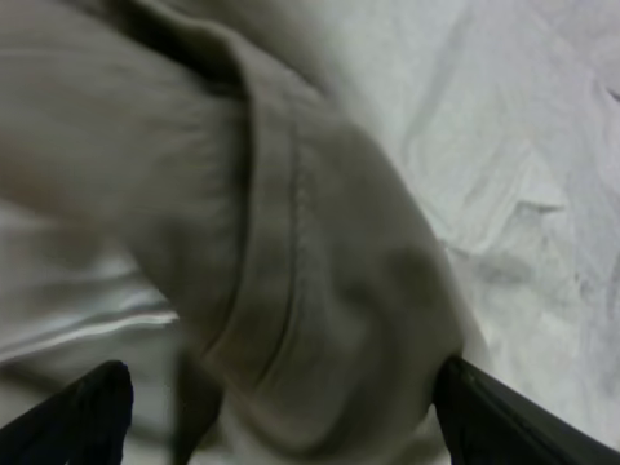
Query: nearer the camera? the surface at (x=60, y=342) or the surface at (x=32, y=423)
Result: The closer one is the surface at (x=32, y=423).
Query: How far from the camera would you say the surface at (x=66, y=300) is? A rough figure will do.
Result: Depth: 11 centimetres.
Query: In this picture, how far from the camera is the surface at (x=72, y=330)? A rough figure will do.
Result: The camera is 11 centimetres from the surface at (x=72, y=330).
Query: Given 5 centimetres, is the surface at (x=23, y=351) nearer the camera than that? Write 1 for yes and 0 for no.
Result: 0
Query: What distance separates the surface at (x=25, y=371) from the camera? A rough figure will do.
Result: 11 centimetres or so.
Query: Need depth of the surface at (x=113, y=335) from the camera. A rough figure will do.
Result: 12 centimetres.
Query: need distance the surface at (x=60, y=342) to the surface at (x=25, y=371)
A rough figure will do.
Result: Roughly 1 centimetre.
